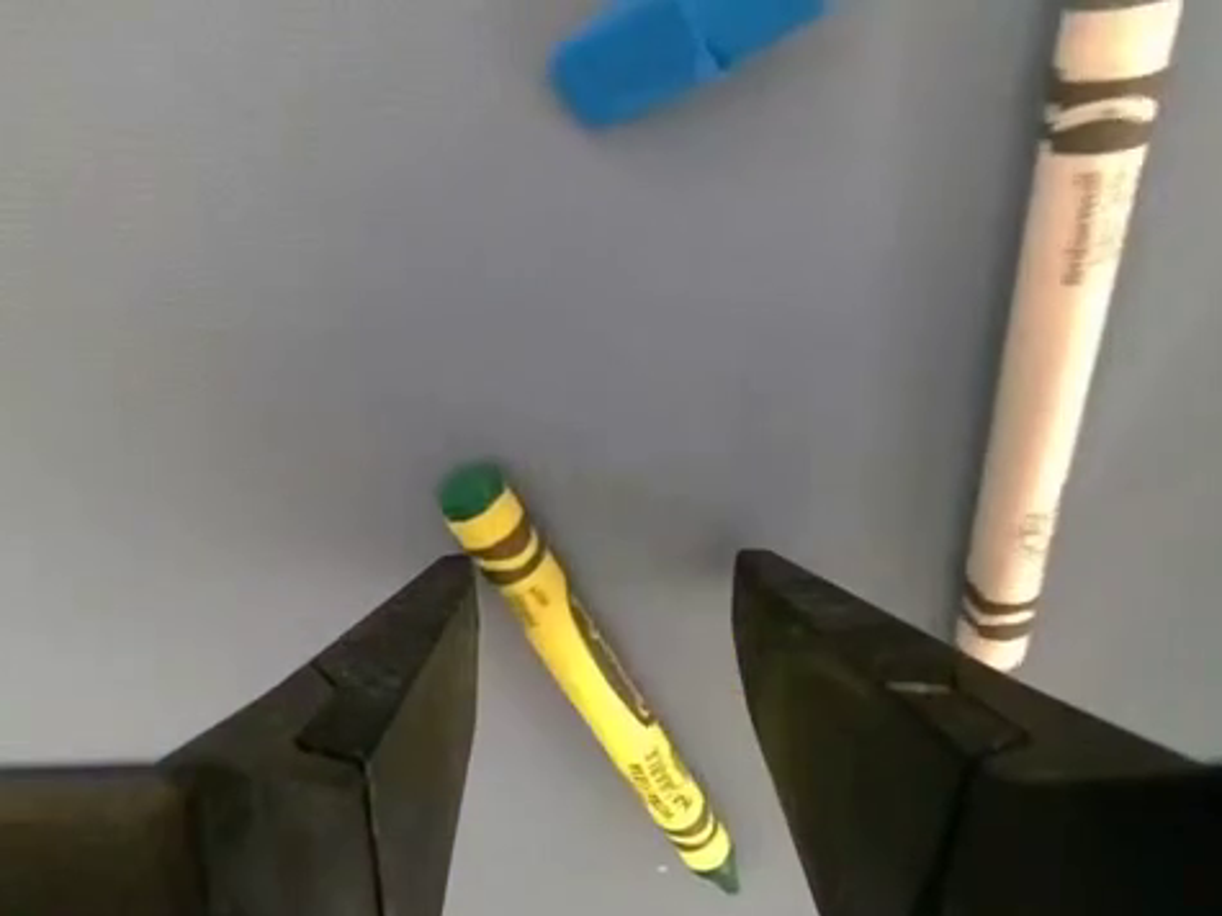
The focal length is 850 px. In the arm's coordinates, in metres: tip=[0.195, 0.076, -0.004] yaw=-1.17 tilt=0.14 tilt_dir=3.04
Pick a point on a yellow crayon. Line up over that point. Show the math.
Yellow crayon: at (577, 654)
Going straight down, the gripper lands at: (603, 579)
Error right in the picture: about -0.003 m
Error up in the picture: about -0.010 m
Picture right, in the arm's axes = (cos(yaw), sin(yaw)) = (cos(-1.17), sin(-1.17)) = (0.390, -0.921)
Picture up, in the arm's axes = (-sin(yaw), cos(yaw)) = (0.921, 0.390)
Move = error right * picture right + error up * picture up = -0.003 * (0.390, -0.921) + (-0.010) * (0.921, 0.390) = (-0.010, -0.001) m
New position = tip + move = (0.195, 0.076) + (-0.010, -0.001) = (0.185, 0.075) m
Length of the move = sqrt((-0.010)^2 + (-0.001)^2) = 0.010 m
Lined up to begin with (within 0.02 m)? 0.010 < 0.02, so yes
